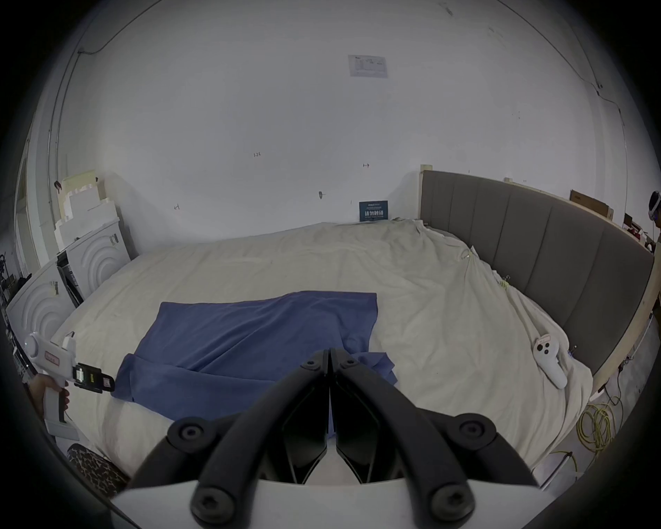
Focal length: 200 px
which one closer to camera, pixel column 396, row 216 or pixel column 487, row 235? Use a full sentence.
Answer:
Comparing pixel column 396, row 216 with pixel column 487, row 235, the nearer to the camera is pixel column 487, row 235.
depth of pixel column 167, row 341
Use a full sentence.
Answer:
The picture puts pixel column 167, row 341 at a depth of 373 mm.
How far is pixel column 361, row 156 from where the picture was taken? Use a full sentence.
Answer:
The distance from the camera to pixel column 361, row 156 is 997 mm.
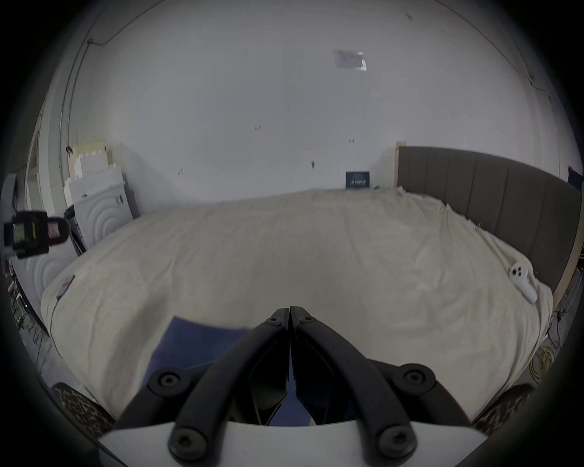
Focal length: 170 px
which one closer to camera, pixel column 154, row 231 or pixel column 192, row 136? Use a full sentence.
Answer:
Comparing pixel column 154, row 231 with pixel column 192, row 136, the nearer to the camera is pixel column 154, row 231.
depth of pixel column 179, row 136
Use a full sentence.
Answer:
The picture puts pixel column 179, row 136 at a depth of 965 mm.
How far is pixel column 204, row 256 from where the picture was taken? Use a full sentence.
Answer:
The distance from the camera to pixel column 204, row 256 is 491 mm.
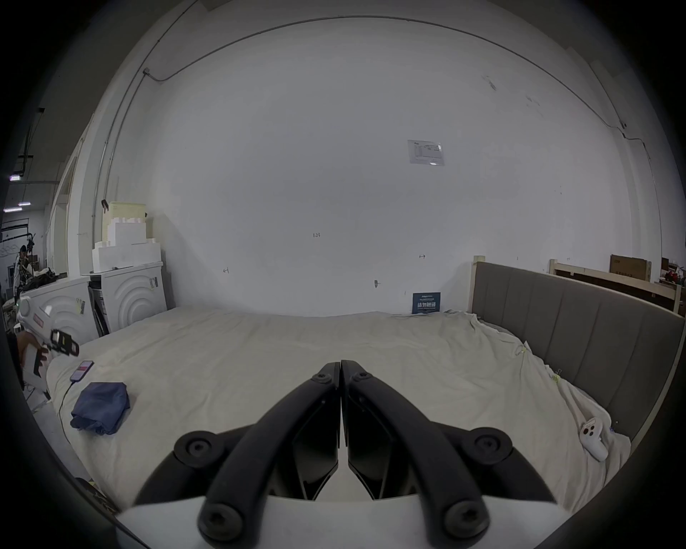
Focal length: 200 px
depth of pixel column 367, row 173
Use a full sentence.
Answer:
The picture puts pixel column 367, row 173 at a depth of 1066 mm.
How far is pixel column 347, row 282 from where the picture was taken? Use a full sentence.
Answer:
The distance from the camera to pixel column 347, row 282 is 1163 mm.
